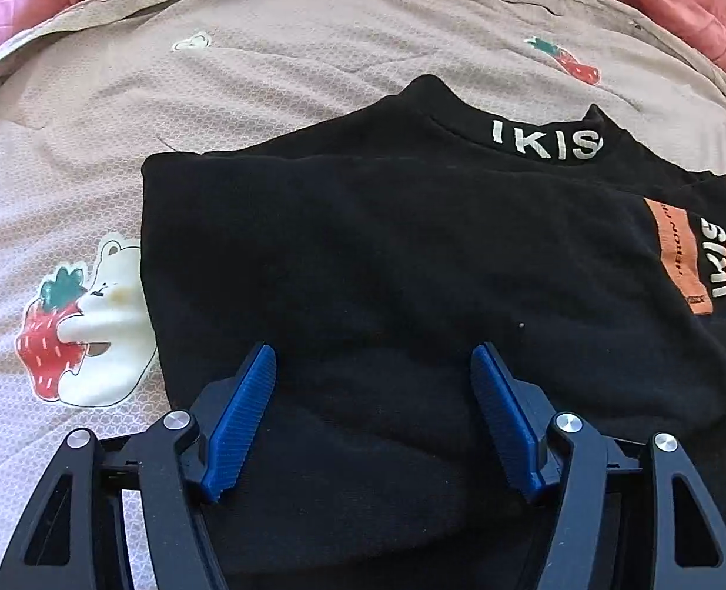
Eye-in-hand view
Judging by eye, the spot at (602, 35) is 26.2cm from the camera.
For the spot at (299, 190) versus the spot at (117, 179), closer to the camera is the spot at (299, 190).
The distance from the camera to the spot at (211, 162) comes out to 12.4cm.
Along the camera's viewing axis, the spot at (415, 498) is 9.7cm out.
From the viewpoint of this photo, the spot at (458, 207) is 12.8cm away.
